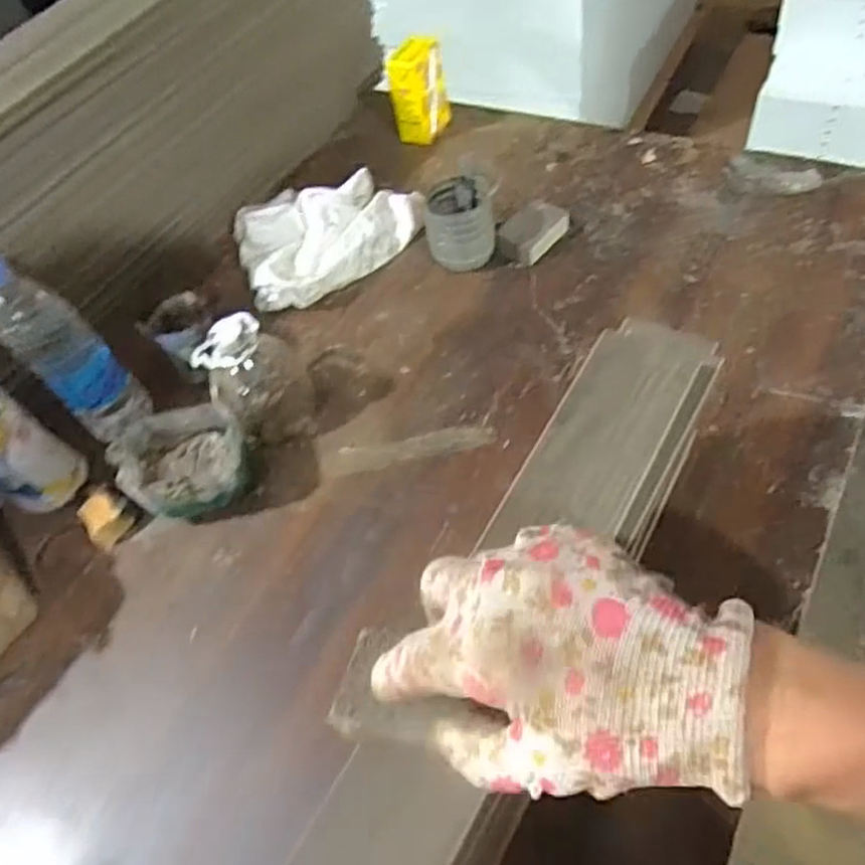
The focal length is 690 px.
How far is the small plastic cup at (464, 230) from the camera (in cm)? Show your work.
Edge pixels: (459, 175), (460, 272)
Real span ≈ 10.3 cm
Span in the image = √((460 − 459)² + (272 − 175)²) = 97 px
Distance from the camera = focal length × real span ÷ span in the image = 690 × 10.3 ÷ 97 = 73.3 cm
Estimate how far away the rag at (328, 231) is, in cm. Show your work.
Edge pixels: (239, 263), (423, 200)
Real span ≈ 21.9 cm
Span in the image = √((423 − 239)² + (263 − 200)²) = 194 px
Distance from the camera = focal length × real span ÷ span in the image = 690 × 21.9 ÷ 194 = 77.9 cm
